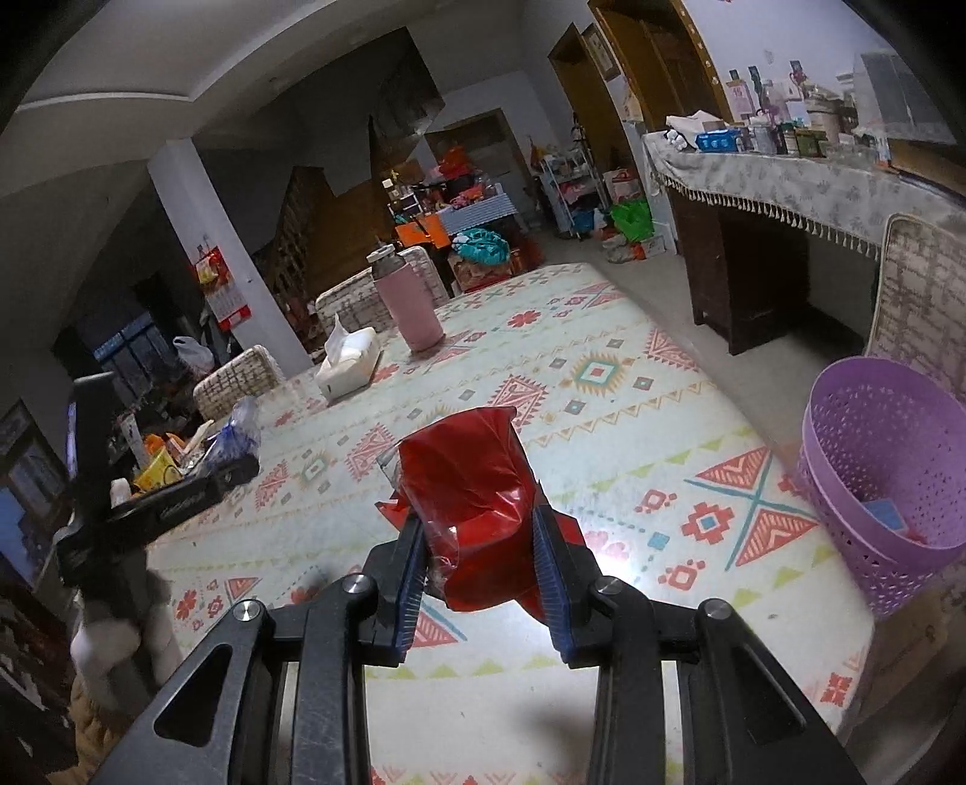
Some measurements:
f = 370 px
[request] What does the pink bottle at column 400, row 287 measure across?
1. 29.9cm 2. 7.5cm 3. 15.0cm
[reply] 2. 7.5cm
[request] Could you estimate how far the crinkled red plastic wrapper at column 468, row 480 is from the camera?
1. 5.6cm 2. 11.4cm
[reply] 2. 11.4cm
